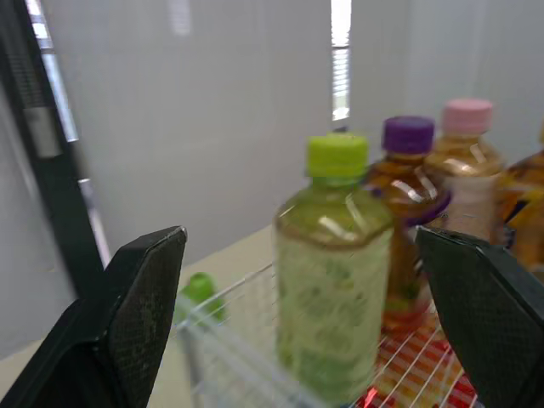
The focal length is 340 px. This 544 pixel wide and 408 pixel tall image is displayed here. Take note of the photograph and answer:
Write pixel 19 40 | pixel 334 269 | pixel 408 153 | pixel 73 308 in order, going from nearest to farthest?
pixel 73 308, pixel 334 269, pixel 408 153, pixel 19 40

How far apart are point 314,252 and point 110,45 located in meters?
0.576

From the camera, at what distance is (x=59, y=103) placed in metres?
0.517

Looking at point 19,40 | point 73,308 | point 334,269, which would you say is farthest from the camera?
point 19,40

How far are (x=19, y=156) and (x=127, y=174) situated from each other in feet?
0.558

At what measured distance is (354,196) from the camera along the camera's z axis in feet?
0.557

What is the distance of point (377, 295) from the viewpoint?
0.549ft

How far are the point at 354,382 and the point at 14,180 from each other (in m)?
0.585

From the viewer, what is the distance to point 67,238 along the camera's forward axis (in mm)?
573

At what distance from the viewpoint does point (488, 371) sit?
71 mm

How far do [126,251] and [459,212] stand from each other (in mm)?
232

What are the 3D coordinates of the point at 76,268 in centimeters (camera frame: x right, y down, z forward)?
(-34.5, 11.3, 58.6)

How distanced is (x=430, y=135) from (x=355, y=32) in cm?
84.3

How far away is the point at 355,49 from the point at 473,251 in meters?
0.984

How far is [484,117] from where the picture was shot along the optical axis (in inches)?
9.07

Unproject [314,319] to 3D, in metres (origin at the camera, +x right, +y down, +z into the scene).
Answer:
(0.022, 0.058, 0.169)

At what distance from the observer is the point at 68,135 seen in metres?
0.534

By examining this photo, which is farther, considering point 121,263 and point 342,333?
point 342,333

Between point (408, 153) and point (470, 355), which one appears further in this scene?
point (408, 153)

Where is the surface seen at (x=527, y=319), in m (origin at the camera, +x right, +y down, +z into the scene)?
(0.047, 0.021, 0.061)

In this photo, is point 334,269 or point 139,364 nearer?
point 139,364

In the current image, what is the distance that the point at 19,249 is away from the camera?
0.550 m

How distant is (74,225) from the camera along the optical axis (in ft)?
1.859
